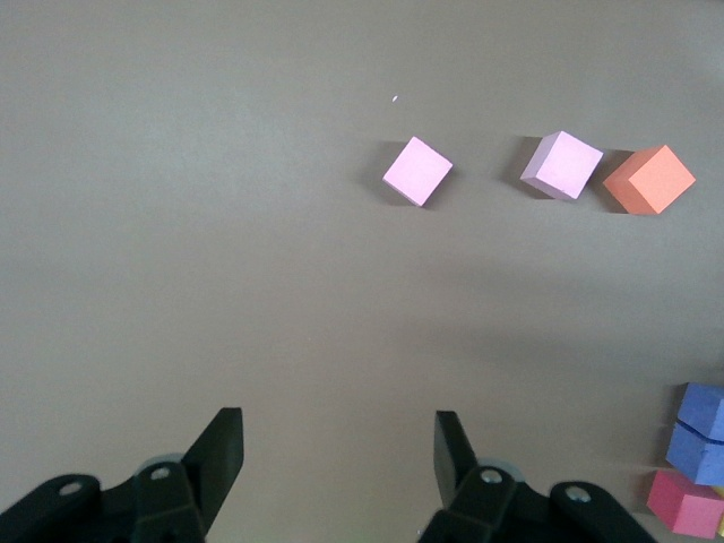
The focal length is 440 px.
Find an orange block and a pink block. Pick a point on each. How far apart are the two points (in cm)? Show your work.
Orange block: pixel (652, 178), depth ≈ 53.5 cm
Pink block: pixel (419, 170), depth ≈ 53.7 cm
Difference across the image ≈ 28.8 cm
Depth difference = 53.7 − 53.5 = 0.2 cm
Total distance = √(difference across the image² + depth difference²) = √(28.8² + 0.2²) = 28.8 cm
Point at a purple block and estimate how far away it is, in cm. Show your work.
Location: (561, 164)
Edges: (536, 151), (587, 180)
Size in the image = √((587 − 536)² + (180 − 151)²) = 59 px
Physical size ≈ 7.3 cm
Distance = focal length × physical size ÷ size in the image = 440 × 7.3 ÷ 59 = 54.4 cm
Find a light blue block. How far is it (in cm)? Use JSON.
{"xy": [695, 455], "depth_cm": 60.8}
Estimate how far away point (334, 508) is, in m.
0.677
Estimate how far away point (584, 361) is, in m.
0.637
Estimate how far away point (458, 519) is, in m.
0.089
